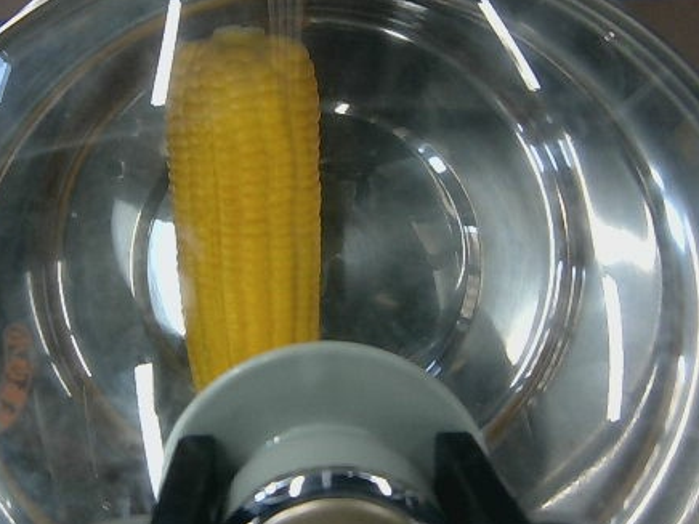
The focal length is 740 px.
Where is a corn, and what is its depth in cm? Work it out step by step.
Pixel: (241, 120)
Opposite edges: (173, 208), (319, 205)
Apparent size = √((319 − 173)² + (208 − 205)²) = 146 px
Actual size ≈ 4.7 cm
Depth = focal length × actual size / apparent size = 740 × 4.7 / 146 = 23.8 cm
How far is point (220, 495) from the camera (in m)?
0.14
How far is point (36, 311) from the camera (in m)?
0.23
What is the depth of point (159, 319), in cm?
25.1
